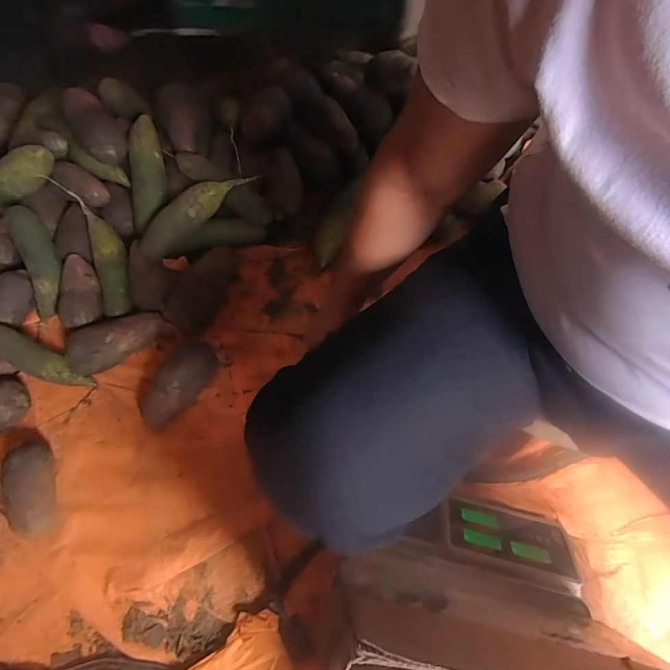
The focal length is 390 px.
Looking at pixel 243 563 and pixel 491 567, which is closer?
pixel 491 567

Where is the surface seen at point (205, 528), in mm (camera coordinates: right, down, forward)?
(-205, 306, 611)

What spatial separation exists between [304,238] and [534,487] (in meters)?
0.60

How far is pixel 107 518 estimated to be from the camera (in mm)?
614

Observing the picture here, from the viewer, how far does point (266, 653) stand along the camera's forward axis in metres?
0.55

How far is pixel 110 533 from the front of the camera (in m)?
0.61

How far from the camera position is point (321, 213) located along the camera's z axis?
2.497ft

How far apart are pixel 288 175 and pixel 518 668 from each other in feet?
2.44

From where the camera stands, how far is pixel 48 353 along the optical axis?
2.131 ft

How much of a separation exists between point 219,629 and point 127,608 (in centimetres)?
14.2

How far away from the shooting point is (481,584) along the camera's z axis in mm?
505

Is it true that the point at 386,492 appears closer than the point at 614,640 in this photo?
Yes

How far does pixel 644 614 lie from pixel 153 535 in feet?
2.50

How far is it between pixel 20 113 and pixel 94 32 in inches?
10.25

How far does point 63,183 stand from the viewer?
2.229ft

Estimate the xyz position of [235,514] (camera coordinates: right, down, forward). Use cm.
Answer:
(-16.0, 28.9, 62.1)

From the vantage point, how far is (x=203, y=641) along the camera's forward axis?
0.57 meters

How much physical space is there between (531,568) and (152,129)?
3.056ft

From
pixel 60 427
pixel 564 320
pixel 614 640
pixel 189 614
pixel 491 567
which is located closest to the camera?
pixel 564 320

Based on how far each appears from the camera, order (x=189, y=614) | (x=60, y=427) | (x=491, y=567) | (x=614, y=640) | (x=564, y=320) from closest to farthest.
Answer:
(x=564, y=320)
(x=614, y=640)
(x=491, y=567)
(x=189, y=614)
(x=60, y=427)

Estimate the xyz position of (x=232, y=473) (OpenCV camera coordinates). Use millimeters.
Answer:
(-168, 227, 635)

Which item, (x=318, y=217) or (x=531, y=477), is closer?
(x=531, y=477)

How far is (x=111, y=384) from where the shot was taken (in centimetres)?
68.0
